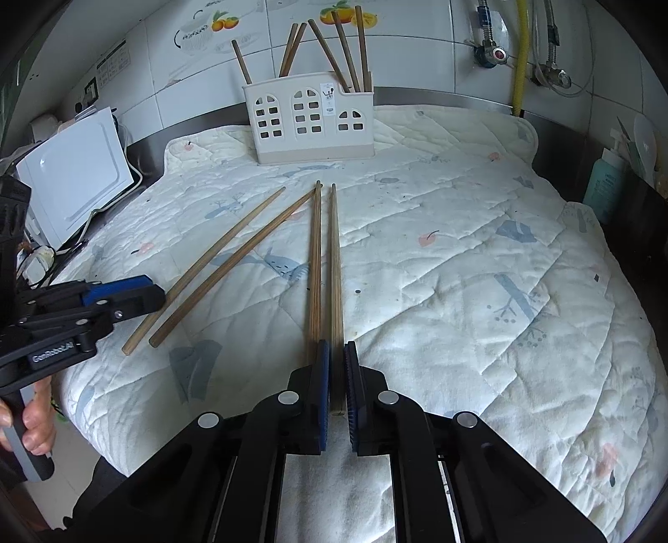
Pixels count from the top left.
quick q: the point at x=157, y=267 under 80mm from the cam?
no
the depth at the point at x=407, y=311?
14.6cm
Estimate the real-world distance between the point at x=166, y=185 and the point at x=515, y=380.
57.2cm
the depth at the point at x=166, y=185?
40.1cm
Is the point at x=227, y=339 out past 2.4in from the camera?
yes
